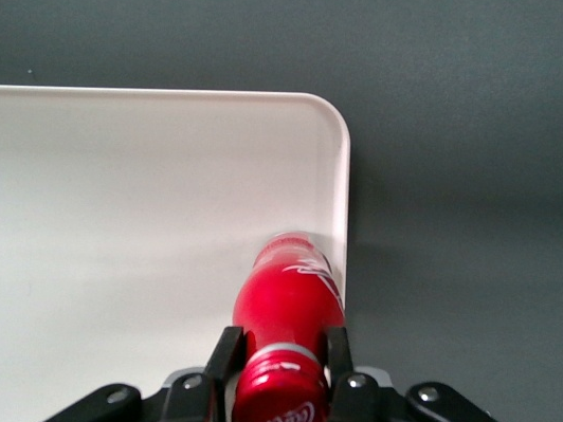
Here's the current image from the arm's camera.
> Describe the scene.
A black gripper reaches in from the bottom of the view, with a red bottle with white markings between its fingers. The bottle is over the corner of a white tray with rounded edges. The tray rests on a plain dark grey surface.
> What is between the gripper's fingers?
A red bottle with white markings is between the gripper's fingers.
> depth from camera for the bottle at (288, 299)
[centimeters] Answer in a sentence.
The camera is separated from the bottle at (288, 299) by 14.4 cm.
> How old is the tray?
The photo can't show how old the tray is.
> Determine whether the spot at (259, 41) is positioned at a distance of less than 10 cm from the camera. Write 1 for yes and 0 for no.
0
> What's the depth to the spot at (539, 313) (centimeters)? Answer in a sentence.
Along the camera's viewing axis, the spot at (539, 313) is 29.7 cm out.
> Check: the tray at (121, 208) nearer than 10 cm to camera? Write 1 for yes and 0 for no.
0
